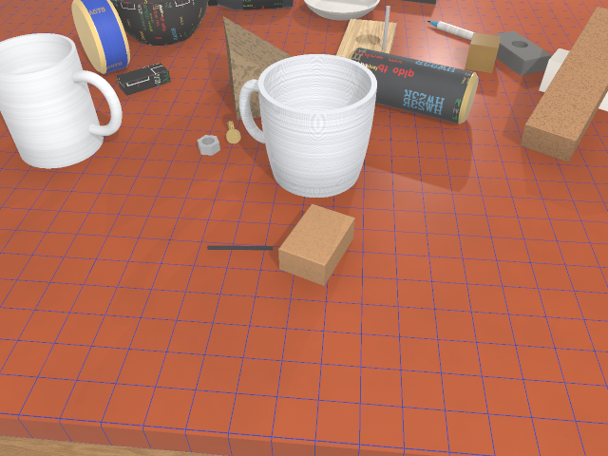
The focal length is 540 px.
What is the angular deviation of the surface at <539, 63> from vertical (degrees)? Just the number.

1

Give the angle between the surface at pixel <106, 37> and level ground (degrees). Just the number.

73

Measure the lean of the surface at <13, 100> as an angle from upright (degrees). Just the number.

0

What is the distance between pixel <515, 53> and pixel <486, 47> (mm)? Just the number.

40

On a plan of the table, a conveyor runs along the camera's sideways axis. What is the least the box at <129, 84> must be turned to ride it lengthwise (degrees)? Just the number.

34

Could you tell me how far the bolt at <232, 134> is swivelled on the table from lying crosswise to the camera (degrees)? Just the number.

77

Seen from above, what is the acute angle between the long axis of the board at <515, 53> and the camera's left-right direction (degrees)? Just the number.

69

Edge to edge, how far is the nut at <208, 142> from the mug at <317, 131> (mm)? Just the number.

34

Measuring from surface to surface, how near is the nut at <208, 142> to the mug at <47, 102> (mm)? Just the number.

72

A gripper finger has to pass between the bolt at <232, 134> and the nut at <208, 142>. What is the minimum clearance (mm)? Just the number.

9

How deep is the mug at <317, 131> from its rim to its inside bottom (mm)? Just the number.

86

